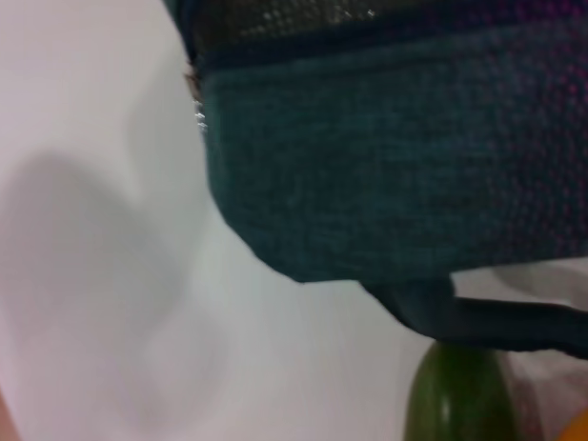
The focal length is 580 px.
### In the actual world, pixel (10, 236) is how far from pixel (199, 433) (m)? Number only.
0.172

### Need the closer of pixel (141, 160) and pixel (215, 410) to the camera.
pixel (215, 410)

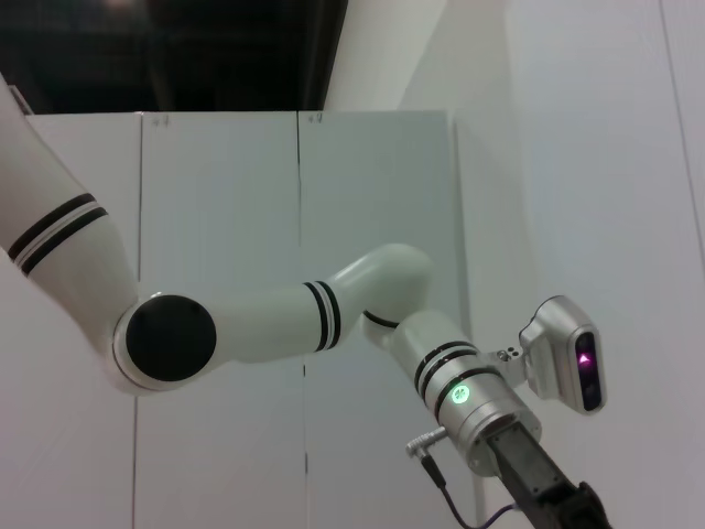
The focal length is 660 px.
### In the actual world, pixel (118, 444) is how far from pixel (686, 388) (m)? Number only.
1.112

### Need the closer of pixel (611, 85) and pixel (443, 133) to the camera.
pixel (611, 85)

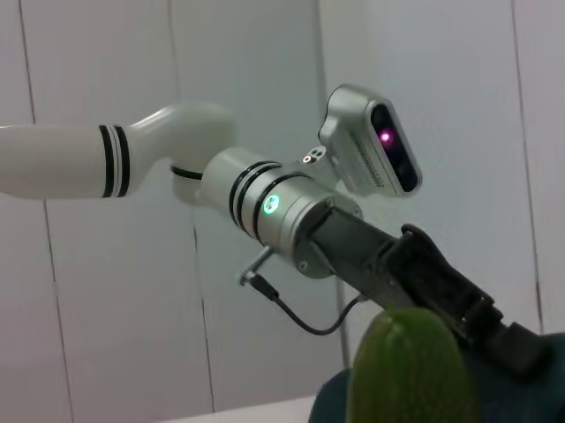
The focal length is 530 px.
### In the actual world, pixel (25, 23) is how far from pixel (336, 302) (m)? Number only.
1.051

